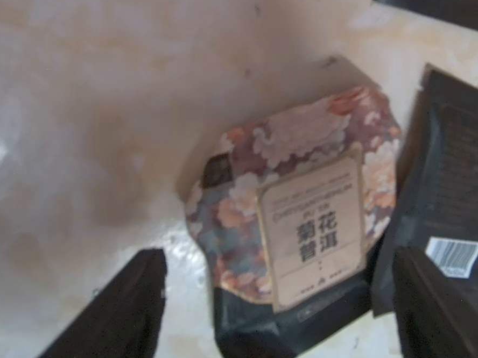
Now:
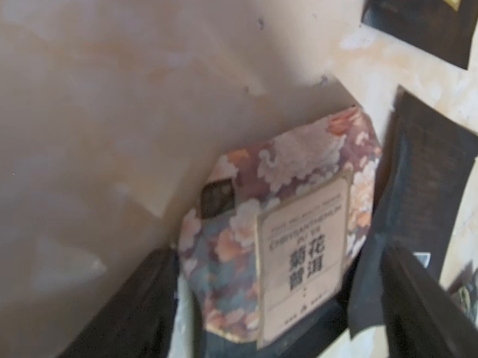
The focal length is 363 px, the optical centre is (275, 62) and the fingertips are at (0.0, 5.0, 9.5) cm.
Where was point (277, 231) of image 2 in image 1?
[279, 204]
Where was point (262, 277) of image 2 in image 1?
[269, 246]
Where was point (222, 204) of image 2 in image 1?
[221, 176]
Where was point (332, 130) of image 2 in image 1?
[335, 110]
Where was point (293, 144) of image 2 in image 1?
[290, 123]
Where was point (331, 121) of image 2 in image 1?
[333, 101]
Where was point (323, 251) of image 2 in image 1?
[335, 228]
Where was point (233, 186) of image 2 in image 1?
[230, 161]
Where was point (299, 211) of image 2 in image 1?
[302, 187]
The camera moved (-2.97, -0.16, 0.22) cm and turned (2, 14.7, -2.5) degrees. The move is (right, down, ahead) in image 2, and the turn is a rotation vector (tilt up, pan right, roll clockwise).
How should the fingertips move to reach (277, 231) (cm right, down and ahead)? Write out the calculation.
In image 1: (279, 204)
Lens distortion: small
Corrected for the turn = (279, 204) rotated by (-2, -14.7, 2.5) degrees = (176, 222)
Disparity in x = 176 - 277 = -101 px
Pixels from centre = 176 - 275 = -99 px
Depth = (focal length · move right - pixels from centre · move ahead) / disparity = (363 · (-2.97) - (-99) · 0.22) / (-101) = (-1078.11 - (-21.78)) / (-101) = -1056.33 / (-101) = 10.5 cm
Right of the camera ≈ 0.1 cm
Down from the camera ≈ 4.6 cm
From the fingertips = (right, down, depth) - fingertips = (0.1, 4.6, 10.5) - (0.0, 5.0, 9.5) = (0.1, -0.4, 1.0) cm
Between the fingers? maybe
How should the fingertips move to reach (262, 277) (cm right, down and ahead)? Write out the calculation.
In image 1: (269, 246)
Lens distortion: small
Corrected for the turn = (269, 246) rotated by (-2, -14.7, 2.5) degrees = (163, 268)
Disparity in x = 163 - 262 = -99 px
Pixels from centre = 163 - 275 = -112 px
Depth = (focal length · move right - pixels from centre · move ahead) / disparity = (363 · (-2.97) - (-112) · 0.22) / (-99) = (-1078.11 - (-24.64)) / (-99) = -1053.47 / (-99) = 10.6 cm
Right of the camera ≈ -0.4 cm
Down from the camera ≈ 5.8 cm
From the fingertips = (right, down, depth) - fingertips = (-0.4, 5.8, 10.6) - (0.0, 5.0, 9.5) = (-0.4, 0.8, 1.1) cm
Between the fingers? maybe
